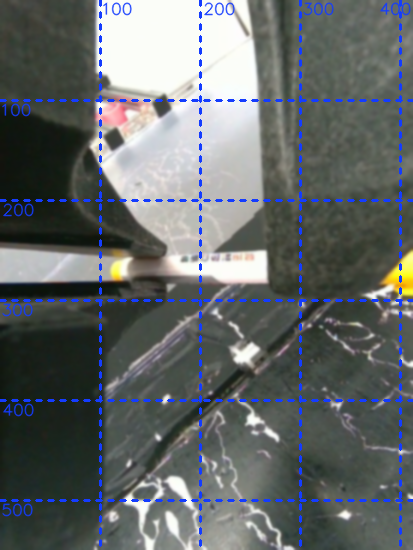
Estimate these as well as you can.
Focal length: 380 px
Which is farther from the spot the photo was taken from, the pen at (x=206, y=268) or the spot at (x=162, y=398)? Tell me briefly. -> The farther one is the spot at (x=162, y=398).
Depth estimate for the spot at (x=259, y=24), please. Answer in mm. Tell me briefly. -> The spot at (x=259, y=24) sits about 47mm away.
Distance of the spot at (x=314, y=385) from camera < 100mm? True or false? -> False.
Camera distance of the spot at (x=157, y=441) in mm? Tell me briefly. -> Depth: 261mm.
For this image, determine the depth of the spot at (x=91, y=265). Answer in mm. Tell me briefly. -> I'd estimate 444mm.
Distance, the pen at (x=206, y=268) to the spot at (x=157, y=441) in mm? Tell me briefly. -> 184mm or so.
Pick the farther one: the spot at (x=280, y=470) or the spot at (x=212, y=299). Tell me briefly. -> I'd go with the spot at (x=212, y=299).
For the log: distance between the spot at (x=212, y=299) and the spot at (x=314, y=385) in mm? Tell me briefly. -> approx 118mm
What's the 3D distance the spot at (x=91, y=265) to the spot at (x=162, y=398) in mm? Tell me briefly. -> Around 219mm.
